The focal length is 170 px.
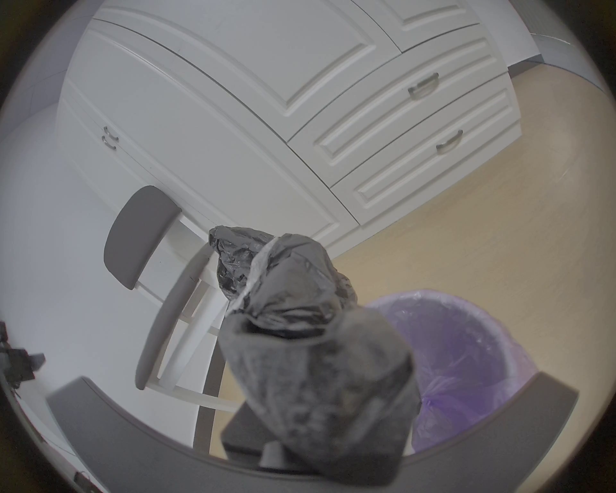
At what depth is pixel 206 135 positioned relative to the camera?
14.93 inches

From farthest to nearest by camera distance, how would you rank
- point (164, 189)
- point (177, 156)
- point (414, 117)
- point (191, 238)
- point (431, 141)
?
1. point (191, 238)
2. point (164, 189)
3. point (177, 156)
4. point (431, 141)
5. point (414, 117)

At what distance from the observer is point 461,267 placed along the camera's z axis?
32.1 centimetres

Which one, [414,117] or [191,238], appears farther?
[191,238]

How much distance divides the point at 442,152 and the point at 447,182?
11.9cm

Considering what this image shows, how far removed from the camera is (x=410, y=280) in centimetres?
41.1

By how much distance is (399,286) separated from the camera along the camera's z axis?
0.43 metres

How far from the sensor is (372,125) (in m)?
0.36

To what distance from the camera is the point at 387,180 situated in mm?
460

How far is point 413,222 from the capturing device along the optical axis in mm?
512

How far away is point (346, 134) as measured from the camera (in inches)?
15.05

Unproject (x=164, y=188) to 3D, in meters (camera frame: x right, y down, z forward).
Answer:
(-0.537, -0.217, 0.480)

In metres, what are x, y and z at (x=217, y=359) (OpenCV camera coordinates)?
(-0.537, 0.669, 0.791)

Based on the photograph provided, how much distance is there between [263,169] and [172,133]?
32.7 cm

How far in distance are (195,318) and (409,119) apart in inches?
27.02

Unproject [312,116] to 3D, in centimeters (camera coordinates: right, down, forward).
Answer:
(1.1, -33.2, 35.6)

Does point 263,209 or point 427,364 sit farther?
point 263,209

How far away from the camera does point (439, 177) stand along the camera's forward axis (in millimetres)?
438

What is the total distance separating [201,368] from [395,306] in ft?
3.50

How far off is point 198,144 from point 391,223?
702 mm

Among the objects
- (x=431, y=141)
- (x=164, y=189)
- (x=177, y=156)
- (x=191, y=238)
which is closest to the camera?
(x=431, y=141)

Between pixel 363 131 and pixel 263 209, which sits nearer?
pixel 363 131

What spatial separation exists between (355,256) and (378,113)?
480mm
